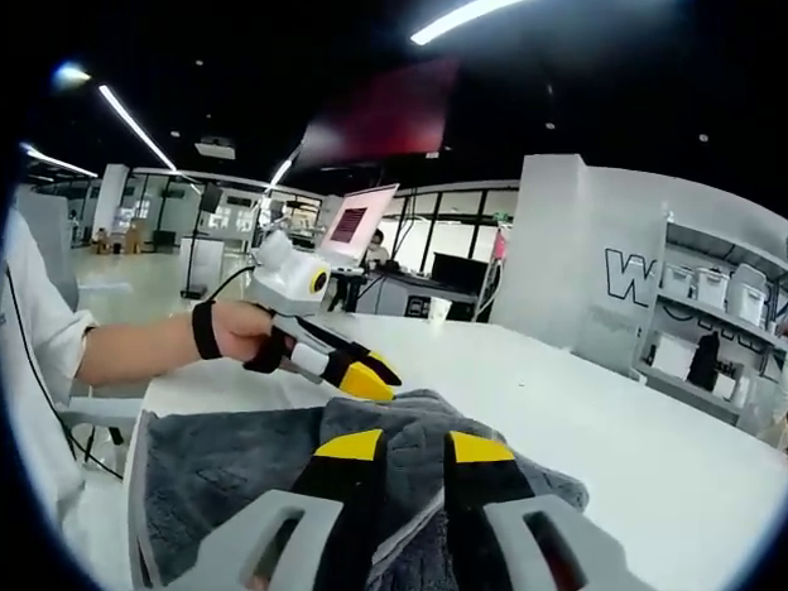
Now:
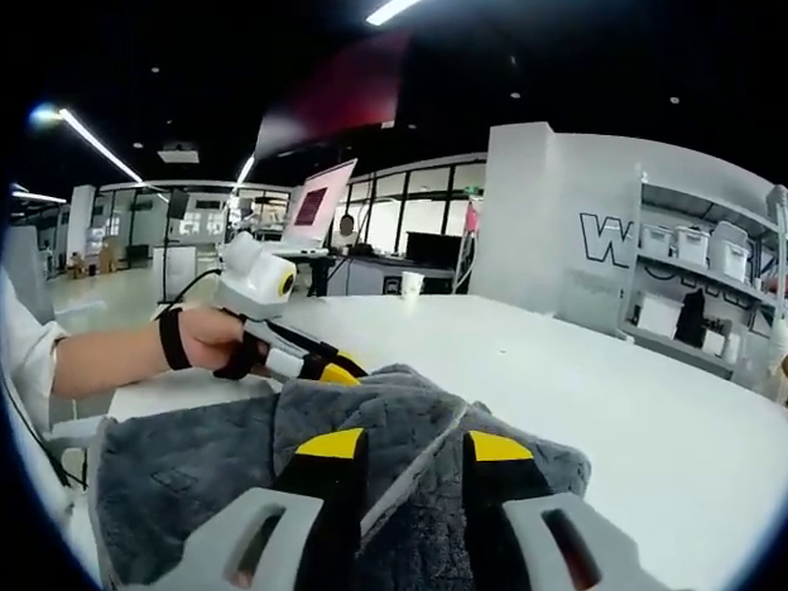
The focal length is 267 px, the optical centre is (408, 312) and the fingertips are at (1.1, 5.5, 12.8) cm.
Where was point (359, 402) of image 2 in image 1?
[400, 424]
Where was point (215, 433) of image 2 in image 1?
[259, 438]
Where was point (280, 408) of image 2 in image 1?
[326, 423]
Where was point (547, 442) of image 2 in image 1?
[554, 472]
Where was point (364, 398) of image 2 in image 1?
[404, 421]
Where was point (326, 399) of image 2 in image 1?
[368, 418]
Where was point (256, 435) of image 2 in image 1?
[300, 444]
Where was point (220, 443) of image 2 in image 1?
[265, 449]
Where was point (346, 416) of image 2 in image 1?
[387, 433]
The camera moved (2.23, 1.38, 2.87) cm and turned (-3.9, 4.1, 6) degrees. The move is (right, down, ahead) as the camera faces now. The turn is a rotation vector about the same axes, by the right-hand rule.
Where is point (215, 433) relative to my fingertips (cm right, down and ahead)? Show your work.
Same point in image 1: (259, 438)
Lens distortion: too large to triangulate
Depth by eye ≈ 14.9 cm
Right of the camera ≈ -14.9 cm
Down from the camera ≈ 9.3 cm
Offset = (right, down, depth) - fingertips = (-14.9, 9.3, 14.9) - (1.1, 5.5, 12.8) = (-16.0, 3.8, 2.1) cm
Would the fingertips close on that exact spot? no
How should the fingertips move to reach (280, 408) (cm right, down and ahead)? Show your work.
Same point in image 1: (326, 423)
Lens distortion: too large to triangulate
Depth by eye ≈ 18.0 cm
Right of the camera ≈ -9.9 cm
Down from the camera ≈ 7.4 cm
Offset = (right, down, depth) - fingertips = (-9.9, 7.4, 18.0) - (1.1, 5.5, 12.8) = (-11.0, 1.9, 5.2) cm
Would the fingertips close on that exact spot? no
